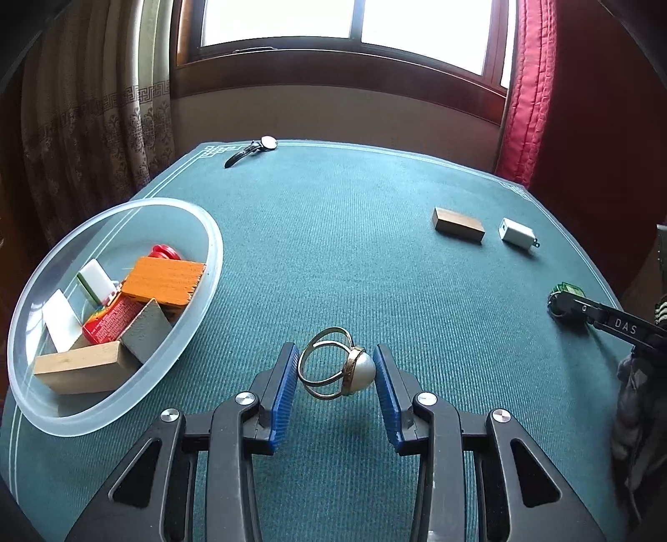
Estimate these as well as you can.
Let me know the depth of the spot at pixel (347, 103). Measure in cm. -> ~58.8 centimetres
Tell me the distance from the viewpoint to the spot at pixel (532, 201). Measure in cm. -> ~42.3 centimetres
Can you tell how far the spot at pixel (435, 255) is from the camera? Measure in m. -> ~0.222 metres
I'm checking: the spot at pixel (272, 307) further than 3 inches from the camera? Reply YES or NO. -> YES
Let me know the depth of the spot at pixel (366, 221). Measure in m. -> ~0.250 metres
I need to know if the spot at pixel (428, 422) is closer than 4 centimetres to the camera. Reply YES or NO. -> NO
